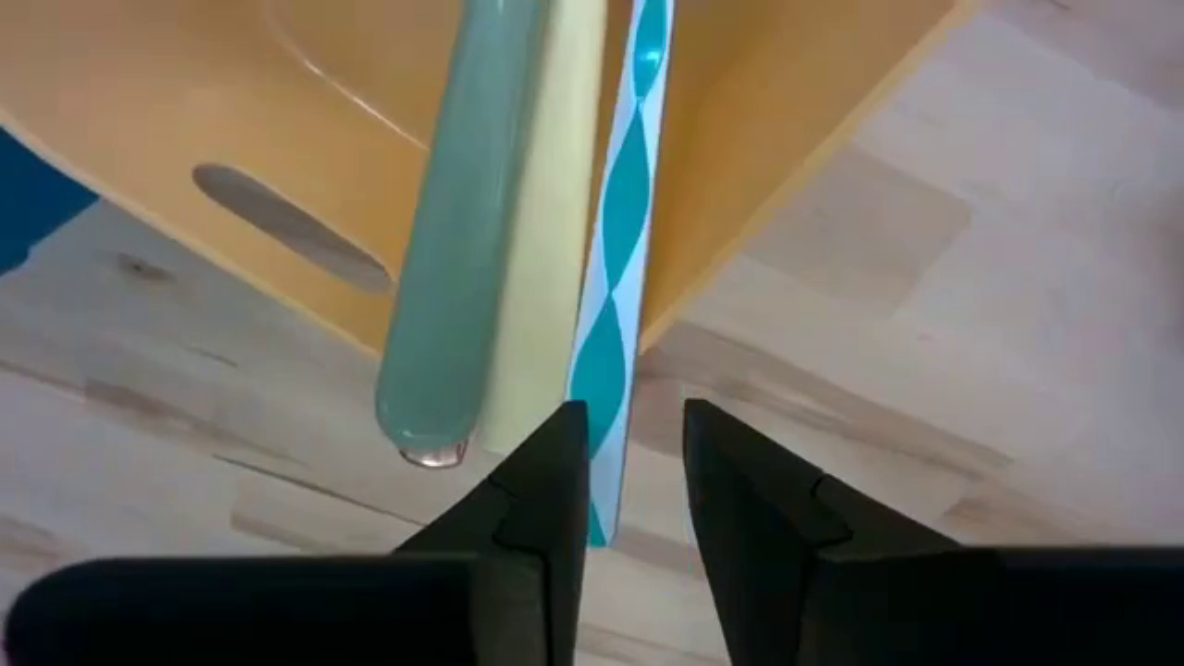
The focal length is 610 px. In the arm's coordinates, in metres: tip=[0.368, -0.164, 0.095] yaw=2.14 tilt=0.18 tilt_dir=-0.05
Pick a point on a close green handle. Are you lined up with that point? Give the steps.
Close green handle: pixel (430, 396)
Going straight down, the gripper lands at: (648, 405)
Gap right in the picture ≈ -0.039 m
Gap up in the picture ≈ 0.005 m
Picture right, in the arm's axes = (cos(yaw), sin(yaw)) = (cos(2.14), sin(2.14)) = (-0.539, 0.842)
Picture up, in the arm's axes = (-sin(yaw), cos(yaw)) = (-0.842, -0.539)
Move = gap right × picture right + gap up × picture up = -0.039 × (-0.539, 0.842) + 0.005 × (-0.842, -0.539) = (0.017, -0.036) m
Target = tip + move = (0.368, -0.164) + (0.017, -0.036) = (0.385, -0.200) m
Distance to move = √(0.017² + (-0.036)²) = 0.040 m
Lined up (within 0.02 m)? 0.040 ≥ 0.02, so no
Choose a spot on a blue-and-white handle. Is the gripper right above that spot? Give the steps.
Blue-and-white handle: pixel (598, 385)
Going straight down, the gripper lands at: (648, 405)
Gap right in the picture ≈ -0.010 m
Gap up in the picture ≈ 0.003 m
Picture right, in the arm's axes = (cos(yaw), sin(yaw)) = (cos(2.14), sin(2.14)) = (-0.539, 0.842)
Picture up, in the arm's axes = (-sin(yaw), cos(yaw)) = (-0.842, -0.539)
Move = gap right × picture right + gap up × picture up = -0.010 × (-0.539, 0.842) + 0.003 × (-0.842, -0.539) = (0.003, -0.010) m
Target = tip + move = (0.368, -0.164) + (0.003, -0.010) = (0.371, -0.174) m
Distance to move = √(0.003² + (-0.010)²) = 0.010 m
Lined up (within 0.02 m)? 0.010 < 0.02, so yes
